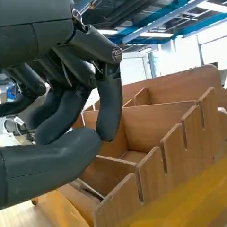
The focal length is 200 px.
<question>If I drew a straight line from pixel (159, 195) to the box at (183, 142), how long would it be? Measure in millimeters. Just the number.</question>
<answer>41</answer>
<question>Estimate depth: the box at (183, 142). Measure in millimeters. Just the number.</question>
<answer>147</answer>
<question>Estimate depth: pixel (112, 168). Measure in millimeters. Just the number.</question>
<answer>150</answer>
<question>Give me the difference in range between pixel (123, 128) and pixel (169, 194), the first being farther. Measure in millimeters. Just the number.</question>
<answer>102</answer>
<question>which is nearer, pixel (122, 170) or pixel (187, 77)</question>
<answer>pixel (122, 170)</answer>
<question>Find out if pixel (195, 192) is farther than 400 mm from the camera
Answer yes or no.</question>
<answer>No</answer>
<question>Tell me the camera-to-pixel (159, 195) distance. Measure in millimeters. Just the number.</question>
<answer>134</answer>
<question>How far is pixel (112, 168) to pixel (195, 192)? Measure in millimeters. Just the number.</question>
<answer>67</answer>
